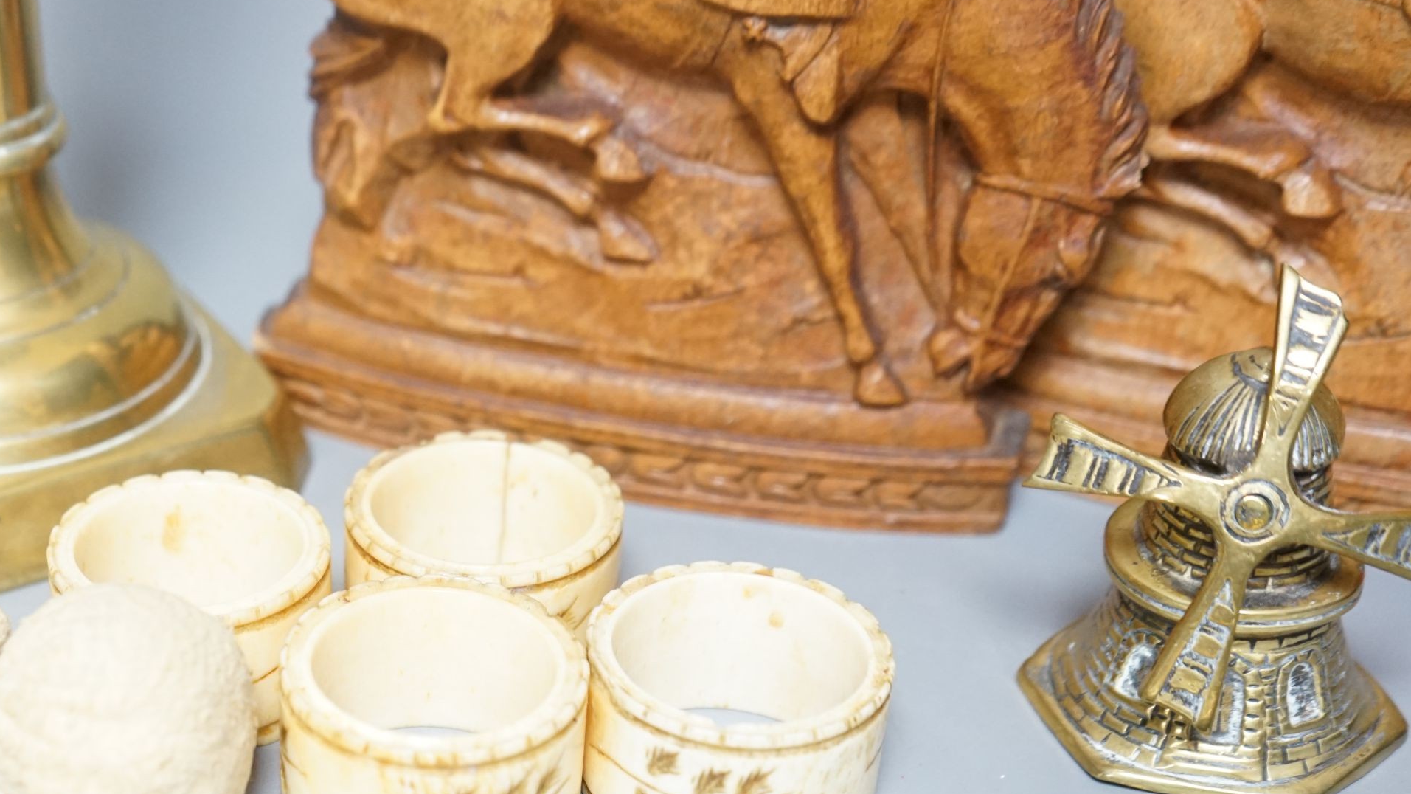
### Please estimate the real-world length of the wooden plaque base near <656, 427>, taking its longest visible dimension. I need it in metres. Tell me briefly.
Judging from the image, the wooden plaque base near <656, 427> is about 0.133 metres long.

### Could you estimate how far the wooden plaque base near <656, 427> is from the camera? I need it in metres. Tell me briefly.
The wooden plaque base near <656, 427> is at a depth of 0.526 metres.

